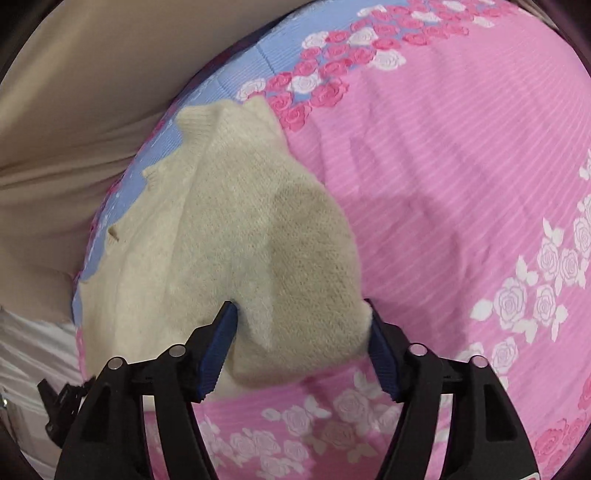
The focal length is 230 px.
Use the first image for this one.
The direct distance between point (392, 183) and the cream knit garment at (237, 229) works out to 3.7 in.
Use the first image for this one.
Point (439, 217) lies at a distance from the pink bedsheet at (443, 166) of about 1.3 in.
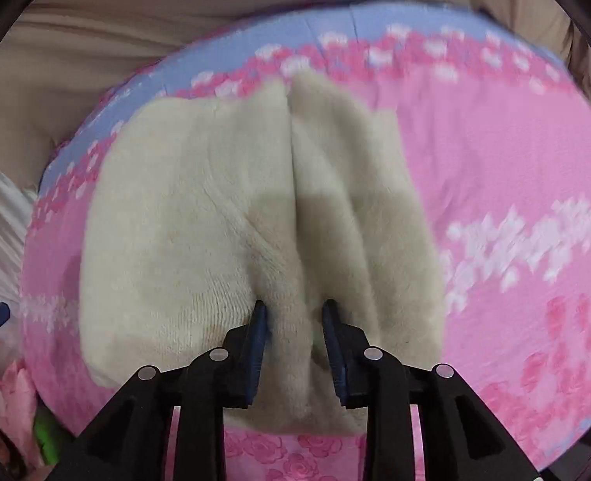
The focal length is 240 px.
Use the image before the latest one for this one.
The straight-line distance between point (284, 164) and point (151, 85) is 14.1 in.
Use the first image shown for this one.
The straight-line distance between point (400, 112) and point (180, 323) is 8.8 in.
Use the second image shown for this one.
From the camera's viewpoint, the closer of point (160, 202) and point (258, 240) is point (258, 240).
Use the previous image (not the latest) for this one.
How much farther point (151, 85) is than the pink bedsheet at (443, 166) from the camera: 5.8 in.
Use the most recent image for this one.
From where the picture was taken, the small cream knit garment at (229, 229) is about 5.4 in away.
